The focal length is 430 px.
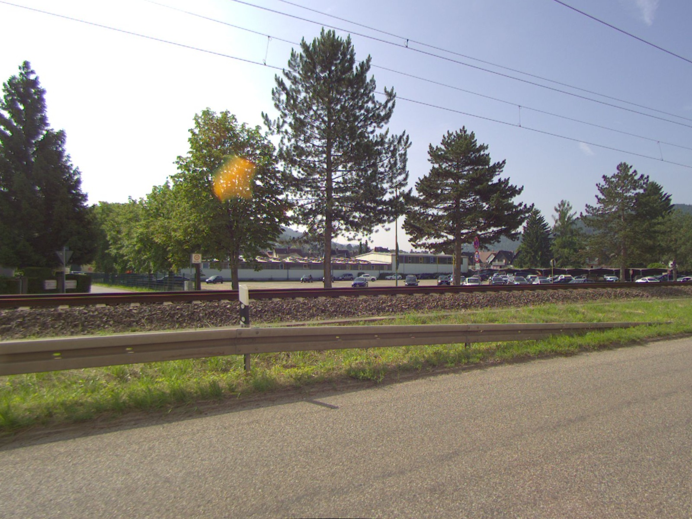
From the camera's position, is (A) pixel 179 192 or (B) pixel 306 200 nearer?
(A) pixel 179 192

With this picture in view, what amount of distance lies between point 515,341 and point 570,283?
416 inches

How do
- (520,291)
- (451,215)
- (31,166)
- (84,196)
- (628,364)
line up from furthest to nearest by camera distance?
(451,215) > (84,196) > (31,166) > (520,291) > (628,364)

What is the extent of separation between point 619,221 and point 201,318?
48.2 metres

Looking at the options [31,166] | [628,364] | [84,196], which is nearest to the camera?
[628,364]

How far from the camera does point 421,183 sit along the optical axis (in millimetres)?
32798

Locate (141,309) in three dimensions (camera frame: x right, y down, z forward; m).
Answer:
(-4.07, 0.95, 8.38)

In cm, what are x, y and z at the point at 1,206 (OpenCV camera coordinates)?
(-1863, -278, 2259)

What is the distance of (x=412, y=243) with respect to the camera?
3824cm

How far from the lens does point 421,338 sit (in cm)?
679

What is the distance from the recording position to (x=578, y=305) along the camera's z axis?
12.8m

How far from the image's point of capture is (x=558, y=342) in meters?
7.91

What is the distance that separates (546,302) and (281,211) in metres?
19.5

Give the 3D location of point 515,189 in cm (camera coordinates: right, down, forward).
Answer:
(1310, -523, 3331)

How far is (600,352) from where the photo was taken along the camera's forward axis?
7938 mm

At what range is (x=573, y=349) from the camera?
25.7 feet

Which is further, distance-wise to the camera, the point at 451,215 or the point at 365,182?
the point at 451,215

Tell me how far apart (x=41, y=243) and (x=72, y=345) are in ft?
78.6

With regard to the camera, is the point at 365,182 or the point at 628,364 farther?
the point at 365,182

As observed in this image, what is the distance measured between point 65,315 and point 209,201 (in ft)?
57.4

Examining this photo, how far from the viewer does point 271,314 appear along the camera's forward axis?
921cm

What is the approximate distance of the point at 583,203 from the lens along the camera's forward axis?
48849 mm

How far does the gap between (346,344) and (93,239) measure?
26073 mm
